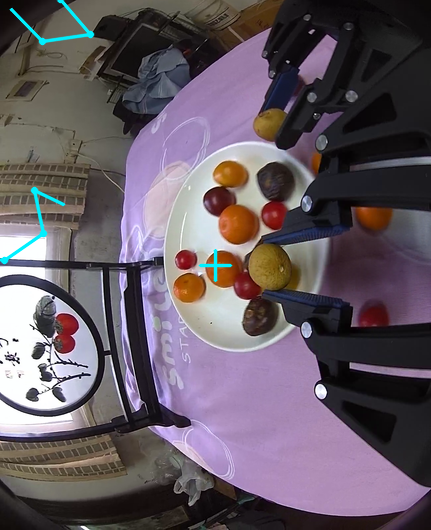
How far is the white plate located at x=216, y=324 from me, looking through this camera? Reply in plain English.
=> The depth is 26.9 cm.
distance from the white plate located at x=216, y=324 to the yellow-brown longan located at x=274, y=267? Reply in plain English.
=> approx 18.1 cm
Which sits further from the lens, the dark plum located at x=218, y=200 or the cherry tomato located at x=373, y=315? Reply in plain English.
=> The dark plum is more distant.
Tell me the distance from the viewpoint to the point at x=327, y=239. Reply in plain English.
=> Estimated at 14.9 cm.
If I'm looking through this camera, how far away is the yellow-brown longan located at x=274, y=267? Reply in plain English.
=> Roughly 10.9 cm from the viewpoint.
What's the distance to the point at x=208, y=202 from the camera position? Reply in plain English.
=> Somewhere near 24.4 cm.
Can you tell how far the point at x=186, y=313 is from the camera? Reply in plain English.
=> 29.2 cm.
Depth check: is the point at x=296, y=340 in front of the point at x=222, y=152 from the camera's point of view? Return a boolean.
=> true
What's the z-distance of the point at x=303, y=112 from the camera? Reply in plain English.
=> The camera is 9.0 cm from the point at x=303, y=112.
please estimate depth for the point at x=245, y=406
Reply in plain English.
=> Roughly 23.5 cm from the viewpoint.
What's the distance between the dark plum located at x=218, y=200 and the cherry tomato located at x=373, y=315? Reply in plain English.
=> roughly 21.0 cm
